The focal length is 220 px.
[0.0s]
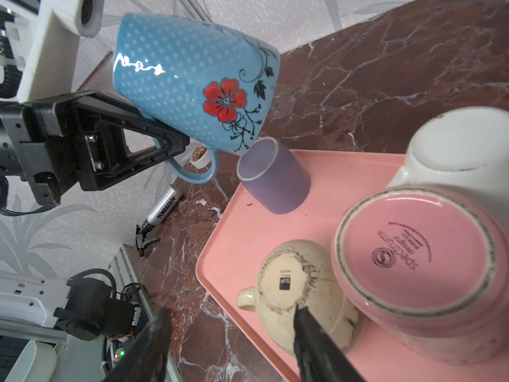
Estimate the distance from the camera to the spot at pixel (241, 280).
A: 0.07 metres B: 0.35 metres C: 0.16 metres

B

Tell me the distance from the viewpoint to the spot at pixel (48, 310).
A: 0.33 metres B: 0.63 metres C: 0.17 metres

A

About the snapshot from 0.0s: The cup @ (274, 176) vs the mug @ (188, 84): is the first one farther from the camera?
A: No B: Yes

B

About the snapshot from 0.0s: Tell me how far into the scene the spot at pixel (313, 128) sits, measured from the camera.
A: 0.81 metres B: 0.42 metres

B

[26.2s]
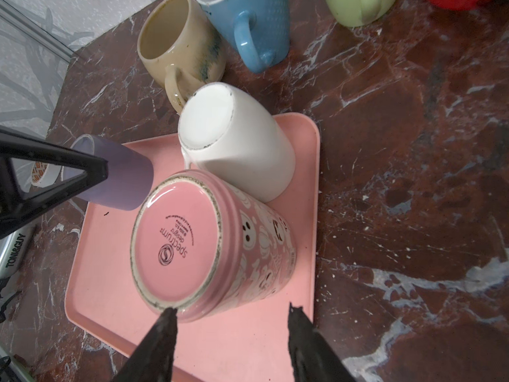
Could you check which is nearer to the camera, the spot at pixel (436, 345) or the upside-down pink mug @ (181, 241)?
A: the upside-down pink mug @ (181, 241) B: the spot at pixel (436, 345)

A

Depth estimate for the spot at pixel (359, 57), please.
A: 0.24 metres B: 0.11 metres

A

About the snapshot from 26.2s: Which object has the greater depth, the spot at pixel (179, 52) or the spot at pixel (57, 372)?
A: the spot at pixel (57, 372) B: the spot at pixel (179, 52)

A

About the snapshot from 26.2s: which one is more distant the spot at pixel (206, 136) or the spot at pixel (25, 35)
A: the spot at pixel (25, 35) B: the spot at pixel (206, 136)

A

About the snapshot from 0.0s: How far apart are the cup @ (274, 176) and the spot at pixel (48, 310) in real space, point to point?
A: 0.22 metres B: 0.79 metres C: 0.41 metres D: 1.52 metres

C

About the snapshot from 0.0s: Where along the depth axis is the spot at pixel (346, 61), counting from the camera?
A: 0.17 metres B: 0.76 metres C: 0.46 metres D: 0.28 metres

C

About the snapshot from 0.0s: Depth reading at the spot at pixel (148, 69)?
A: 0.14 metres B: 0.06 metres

A

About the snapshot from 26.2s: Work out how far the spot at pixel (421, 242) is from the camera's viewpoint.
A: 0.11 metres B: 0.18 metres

B

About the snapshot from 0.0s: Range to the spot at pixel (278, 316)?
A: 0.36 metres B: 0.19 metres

B

